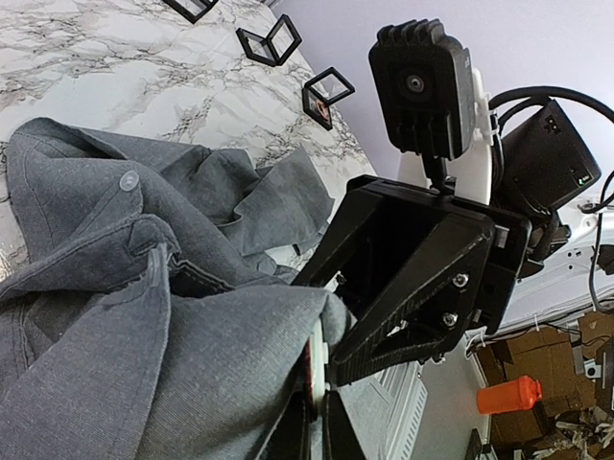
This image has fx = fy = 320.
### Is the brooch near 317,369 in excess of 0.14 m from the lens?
no

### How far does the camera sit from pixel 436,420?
0.491 m

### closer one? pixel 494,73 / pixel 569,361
pixel 494,73

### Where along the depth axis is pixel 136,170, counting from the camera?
0.164 m

